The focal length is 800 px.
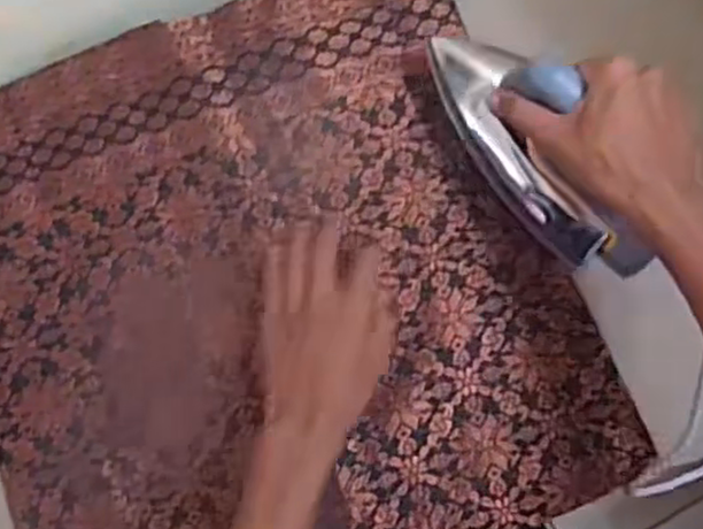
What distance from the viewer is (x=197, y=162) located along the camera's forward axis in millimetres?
665

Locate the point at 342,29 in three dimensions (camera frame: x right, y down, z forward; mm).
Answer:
(-9, -194, 684)

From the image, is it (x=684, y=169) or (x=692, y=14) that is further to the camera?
(x=692, y=14)

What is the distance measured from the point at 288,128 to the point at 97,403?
0.277 m

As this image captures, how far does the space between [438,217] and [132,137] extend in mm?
263

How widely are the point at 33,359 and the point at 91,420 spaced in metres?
0.071

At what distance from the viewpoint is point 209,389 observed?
0.628 meters

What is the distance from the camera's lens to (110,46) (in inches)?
26.87

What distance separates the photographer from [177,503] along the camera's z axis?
605 mm

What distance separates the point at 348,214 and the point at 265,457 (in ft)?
0.742

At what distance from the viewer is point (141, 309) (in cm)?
64.1

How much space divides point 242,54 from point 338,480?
359mm

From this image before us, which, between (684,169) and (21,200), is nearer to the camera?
(684,169)

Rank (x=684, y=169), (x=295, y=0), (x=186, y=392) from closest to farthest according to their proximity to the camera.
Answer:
(x=684, y=169)
(x=186, y=392)
(x=295, y=0)

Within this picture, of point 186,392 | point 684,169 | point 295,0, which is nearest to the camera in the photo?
point 684,169

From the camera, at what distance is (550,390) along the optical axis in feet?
2.072

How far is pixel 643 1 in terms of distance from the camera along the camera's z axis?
70.5 centimetres

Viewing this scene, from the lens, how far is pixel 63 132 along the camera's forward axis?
0.664 m

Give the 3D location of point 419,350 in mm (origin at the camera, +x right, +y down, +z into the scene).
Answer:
(53, 69, 636)

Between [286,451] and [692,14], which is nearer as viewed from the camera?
[286,451]

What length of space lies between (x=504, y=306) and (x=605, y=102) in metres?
0.180

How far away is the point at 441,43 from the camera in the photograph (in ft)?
2.090

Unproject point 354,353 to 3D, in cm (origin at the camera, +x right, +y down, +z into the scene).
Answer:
(0.1, 6.4, 57.1)
